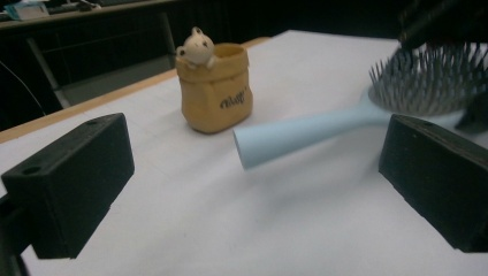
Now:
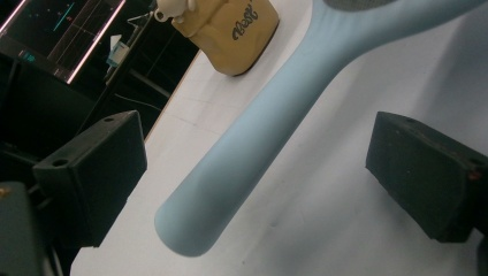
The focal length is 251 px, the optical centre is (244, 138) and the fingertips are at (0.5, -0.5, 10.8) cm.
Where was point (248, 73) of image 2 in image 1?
[211, 136]
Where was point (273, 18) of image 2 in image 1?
[248, 109]
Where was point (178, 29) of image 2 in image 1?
[183, 69]
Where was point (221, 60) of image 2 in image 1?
[198, 113]
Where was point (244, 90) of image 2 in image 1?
[205, 148]
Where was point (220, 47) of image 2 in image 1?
[207, 105]
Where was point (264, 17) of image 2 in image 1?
[245, 105]
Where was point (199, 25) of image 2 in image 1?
[203, 80]
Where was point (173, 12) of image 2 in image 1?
[193, 58]
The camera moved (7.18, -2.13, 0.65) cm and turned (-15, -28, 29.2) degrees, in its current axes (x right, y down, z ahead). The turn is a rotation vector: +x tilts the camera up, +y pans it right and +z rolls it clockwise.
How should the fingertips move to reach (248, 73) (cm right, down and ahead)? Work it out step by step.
Same point in image 1: (211, 136)
Lens distortion: small
With the camera's turn undone = (211, 136) rotated by (15, 28, -29.2) degrees = (319, 53)
Parallax in x = 319 − 248 = 71 px
Pixels from centre = 319 − 244 = 75 px
Depth = (focal length × move right − pixels from centre × move ahead) ÷ parallax = (251 × 7.18 − 75 × 0.65) ÷ 71 = (1802.18 − 48.75) ÷ 71 = 1753.43 ÷ 71 = 24.7 cm
Right of the camera ≈ 0.3 cm
Down from the camera ≈ -6.5 cm
Offset = (right, down, depth) − fingertips = (0.3, -6.5, 24.7) − (0.5, -0.5, 10.8) = (-0.2, -6.0, 13.9) cm
Would closing now pinch that exact spot? no
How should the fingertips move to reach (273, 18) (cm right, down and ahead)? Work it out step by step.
Same point in image 1: (248, 109)
Lens distortion: small
With the camera's turn undone = (248, 109) rotated by (15, 28, -29.2) degrees = (344, -1)
Parallax in x = 344 − 273 = 71 px
Pixels from centre = 344 − 244 = 100 px
Depth = (focal length × move right − pixels from centre × move ahead) ÷ parallax = (251 × 7.18 − 100 × 0.65) ÷ 71 = (1802.18 − 65) ÷ 71 = 1737.18 ÷ 71 = 24.5 cm
Right of the camera = (x − centre x) × depth ÷ focal length = (273 − 244) × 24.5 ÷ 251 = 2.8 cm
Down from the camera = (y − centre y) × depth ÷ focal length = (18 − 138) × 24.5 ÷ 251 = -11.7 cm
Offset = (right, down, depth) − fingertips = (2.8, -11.7, 24.5) − (0.5, -0.5, 10.8) = (2.3, -11.2, 13.7) cm
Would closing now pinch that exact spot? no
